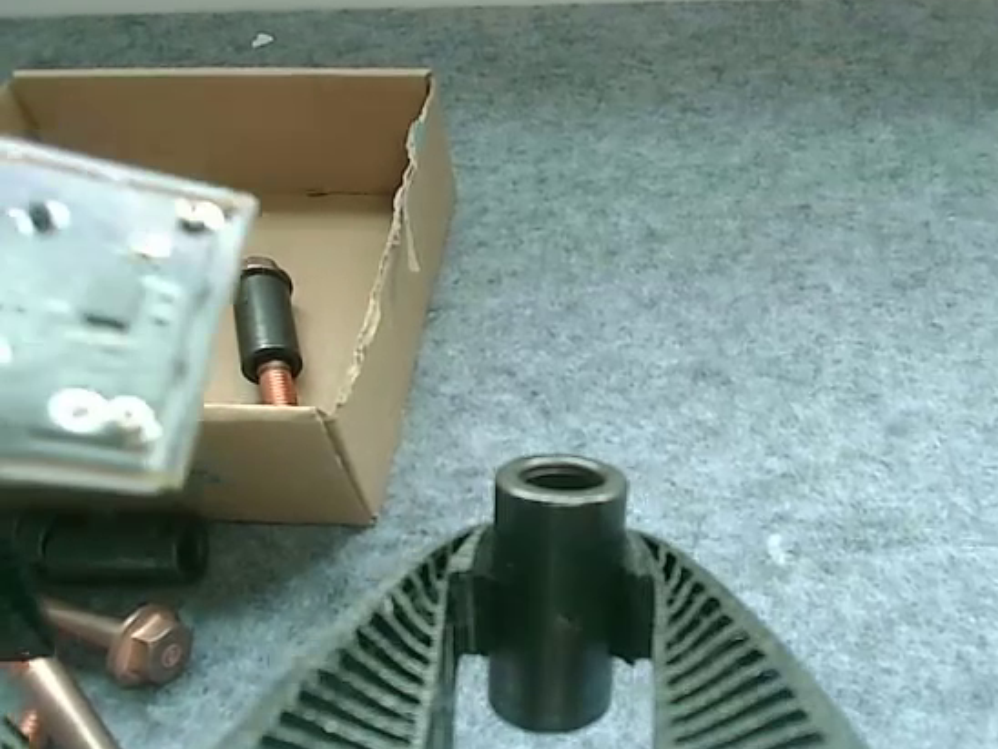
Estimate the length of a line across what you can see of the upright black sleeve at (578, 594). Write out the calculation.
Actual size ≈ 2.4 cm
Endpoints: (471, 590), (649, 597)
Size in the image = √((649 - 471)² + (597 - 590)²) = 178 px
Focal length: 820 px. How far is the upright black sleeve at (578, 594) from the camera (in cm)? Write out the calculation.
Depth = focal length · actual size / size in the image = 820 · 2.4 / 178 = 11.1 cm
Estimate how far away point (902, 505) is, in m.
0.229
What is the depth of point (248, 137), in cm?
30.4
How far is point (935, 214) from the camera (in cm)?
30.6
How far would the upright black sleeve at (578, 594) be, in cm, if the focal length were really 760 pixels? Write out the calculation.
Depth = focal length · actual size / size in the image = 760 · 2.4 / 178 = 10.2 cm
